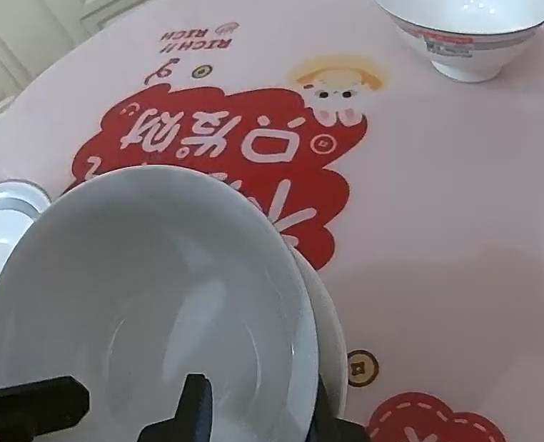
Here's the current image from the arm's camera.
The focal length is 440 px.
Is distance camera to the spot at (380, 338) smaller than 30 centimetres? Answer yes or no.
Yes.

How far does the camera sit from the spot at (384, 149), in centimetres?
25.0

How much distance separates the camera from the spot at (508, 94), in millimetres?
252

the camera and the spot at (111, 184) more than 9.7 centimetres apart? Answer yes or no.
Yes.

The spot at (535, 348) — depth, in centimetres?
16.8

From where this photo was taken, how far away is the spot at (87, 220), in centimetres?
14.3

